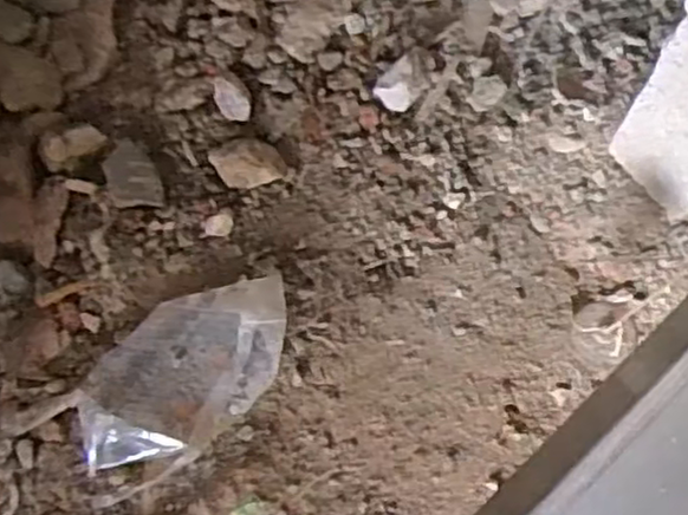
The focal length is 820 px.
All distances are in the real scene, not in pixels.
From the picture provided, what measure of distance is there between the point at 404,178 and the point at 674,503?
39.5 centimetres

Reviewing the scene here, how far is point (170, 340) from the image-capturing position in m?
0.606

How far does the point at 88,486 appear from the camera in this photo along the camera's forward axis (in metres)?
0.586

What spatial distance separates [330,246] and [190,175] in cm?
12.4

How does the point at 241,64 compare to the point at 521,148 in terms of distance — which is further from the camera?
the point at 241,64

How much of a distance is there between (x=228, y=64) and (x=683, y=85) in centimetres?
35.8

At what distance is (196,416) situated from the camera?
591 millimetres

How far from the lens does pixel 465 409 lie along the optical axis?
0.562 meters

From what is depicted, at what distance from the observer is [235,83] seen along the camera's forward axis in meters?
0.669

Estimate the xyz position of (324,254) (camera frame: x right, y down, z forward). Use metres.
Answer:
(-0.014, -0.002, 0.617)

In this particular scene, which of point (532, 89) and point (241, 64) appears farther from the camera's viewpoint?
point (241, 64)

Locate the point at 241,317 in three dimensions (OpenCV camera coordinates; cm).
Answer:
(-7.2, 4.3, 59.4)

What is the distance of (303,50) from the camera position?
0.668m

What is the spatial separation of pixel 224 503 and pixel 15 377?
183 millimetres

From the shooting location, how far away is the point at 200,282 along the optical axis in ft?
2.067

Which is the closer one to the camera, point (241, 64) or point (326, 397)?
point (326, 397)

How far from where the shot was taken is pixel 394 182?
618 millimetres

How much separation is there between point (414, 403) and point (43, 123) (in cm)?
36.2

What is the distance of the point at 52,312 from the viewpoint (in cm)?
63.2

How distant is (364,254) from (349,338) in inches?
2.53

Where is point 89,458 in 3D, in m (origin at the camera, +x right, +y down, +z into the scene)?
(-0.178, 0.142, 0.585)
